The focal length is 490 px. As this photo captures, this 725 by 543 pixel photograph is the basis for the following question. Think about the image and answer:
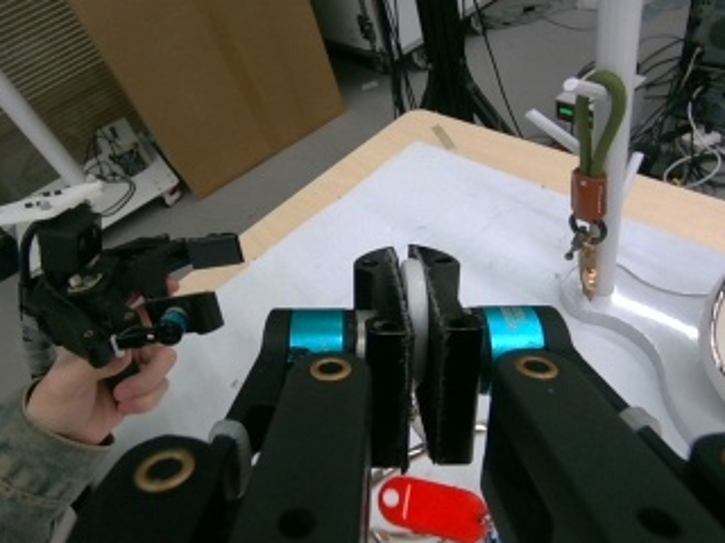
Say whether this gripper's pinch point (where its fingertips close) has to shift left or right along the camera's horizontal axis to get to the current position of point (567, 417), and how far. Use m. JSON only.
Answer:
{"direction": "right", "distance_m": 0.019}

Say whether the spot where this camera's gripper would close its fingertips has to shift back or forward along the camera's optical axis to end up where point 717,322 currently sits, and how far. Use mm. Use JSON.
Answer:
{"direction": "forward", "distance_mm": 173}

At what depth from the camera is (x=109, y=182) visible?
2023 millimetres

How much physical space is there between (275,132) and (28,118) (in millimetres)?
878

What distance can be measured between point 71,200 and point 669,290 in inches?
17.19

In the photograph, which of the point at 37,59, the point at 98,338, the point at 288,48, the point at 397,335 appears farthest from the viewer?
the point at 37,59

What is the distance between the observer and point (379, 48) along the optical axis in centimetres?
210.0

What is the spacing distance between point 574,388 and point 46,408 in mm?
327

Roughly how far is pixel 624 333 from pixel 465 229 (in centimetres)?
18.2

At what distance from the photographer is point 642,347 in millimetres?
366

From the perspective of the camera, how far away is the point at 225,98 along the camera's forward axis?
176.6 centimetres

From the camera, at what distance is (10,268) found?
74.29 inches

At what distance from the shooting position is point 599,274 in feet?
1.224

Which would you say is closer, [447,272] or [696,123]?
[447,272]

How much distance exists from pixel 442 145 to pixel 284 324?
59.9 centimetres

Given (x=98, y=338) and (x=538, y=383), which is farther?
(x=98, y=338)

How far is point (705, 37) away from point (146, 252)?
5.072ft

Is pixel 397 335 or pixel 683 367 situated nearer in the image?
pixel 397 335

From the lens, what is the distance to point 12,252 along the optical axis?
1.887 m

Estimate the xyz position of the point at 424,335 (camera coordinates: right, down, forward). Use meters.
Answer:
(0.011, 0.012, 0.091)

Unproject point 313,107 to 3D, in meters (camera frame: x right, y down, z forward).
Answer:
(-0.199, -0.667, 1.991)

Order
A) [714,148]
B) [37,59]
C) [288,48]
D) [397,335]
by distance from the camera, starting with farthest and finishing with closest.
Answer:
[37,59] → [288,48] → [714,148] → [397,335]

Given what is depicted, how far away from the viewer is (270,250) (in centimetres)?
56.8

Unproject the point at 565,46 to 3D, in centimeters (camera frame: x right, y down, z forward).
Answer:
(80.5, -89.7, 196.6)

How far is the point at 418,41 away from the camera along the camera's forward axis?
210.2 cm

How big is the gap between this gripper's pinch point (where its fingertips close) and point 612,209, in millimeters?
272

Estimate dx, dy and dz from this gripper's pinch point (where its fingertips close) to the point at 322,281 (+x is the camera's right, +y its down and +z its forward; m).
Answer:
(-0.047, 0.002, 0.397)
